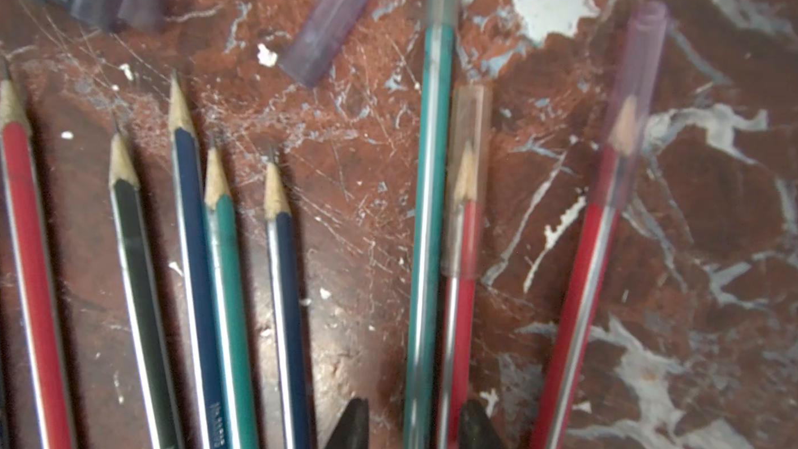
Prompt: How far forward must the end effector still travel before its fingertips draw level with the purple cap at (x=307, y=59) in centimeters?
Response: 4.4 centimeters

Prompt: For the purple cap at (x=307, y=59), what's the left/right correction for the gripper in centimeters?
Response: 2.9 centimeters to the left

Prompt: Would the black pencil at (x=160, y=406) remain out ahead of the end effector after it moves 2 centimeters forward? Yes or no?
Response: No

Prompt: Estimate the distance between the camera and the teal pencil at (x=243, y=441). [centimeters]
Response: 10.5 centimeters

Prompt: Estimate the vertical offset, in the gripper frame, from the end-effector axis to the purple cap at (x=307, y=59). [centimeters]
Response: 7.3 centimeters up

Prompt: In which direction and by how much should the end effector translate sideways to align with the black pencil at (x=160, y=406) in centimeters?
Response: 7.1 centimeters to the left

